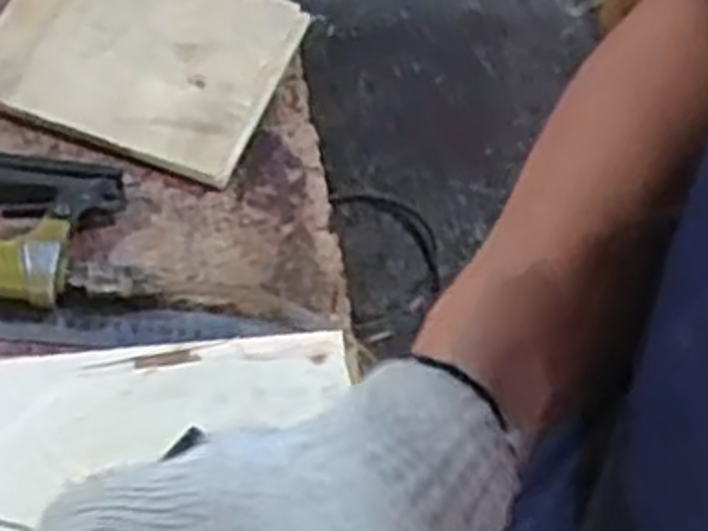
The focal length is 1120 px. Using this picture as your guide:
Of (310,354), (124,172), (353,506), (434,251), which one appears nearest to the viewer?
(353,506)

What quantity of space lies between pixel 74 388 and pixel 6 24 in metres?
0.290

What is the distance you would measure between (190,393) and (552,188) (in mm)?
324

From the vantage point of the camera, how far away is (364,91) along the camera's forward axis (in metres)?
1.679

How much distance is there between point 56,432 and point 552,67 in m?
1.356

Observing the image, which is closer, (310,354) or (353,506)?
(353,506)

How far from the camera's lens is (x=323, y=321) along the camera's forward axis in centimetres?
70.6

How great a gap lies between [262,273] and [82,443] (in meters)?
0.168

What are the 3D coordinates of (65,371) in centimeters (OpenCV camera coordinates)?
(-16.7, 6.2, 64.5)

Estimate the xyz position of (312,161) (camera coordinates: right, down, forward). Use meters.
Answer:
(-0.029, -0.072, 0.777)

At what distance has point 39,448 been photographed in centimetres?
61.3

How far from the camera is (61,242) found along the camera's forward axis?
683 millimetres

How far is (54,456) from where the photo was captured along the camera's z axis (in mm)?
612

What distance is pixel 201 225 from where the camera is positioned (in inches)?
29.04

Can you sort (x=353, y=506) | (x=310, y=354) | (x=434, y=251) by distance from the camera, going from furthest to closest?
(x=434, y=251)
(x=310, y=354)
(x=353, y=506)

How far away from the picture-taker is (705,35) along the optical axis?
15.64 inches

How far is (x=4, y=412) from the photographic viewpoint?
0.624 m

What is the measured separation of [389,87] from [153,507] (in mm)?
1484

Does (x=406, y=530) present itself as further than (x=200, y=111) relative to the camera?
No

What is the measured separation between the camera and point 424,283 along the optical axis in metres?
1.648

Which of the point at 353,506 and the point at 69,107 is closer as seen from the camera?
the point at 353,506

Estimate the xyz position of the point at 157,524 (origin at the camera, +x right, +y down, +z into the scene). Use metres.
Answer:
(-0.044, 0.058, 0.256)

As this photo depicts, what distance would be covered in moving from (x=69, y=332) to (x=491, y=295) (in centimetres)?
42.0
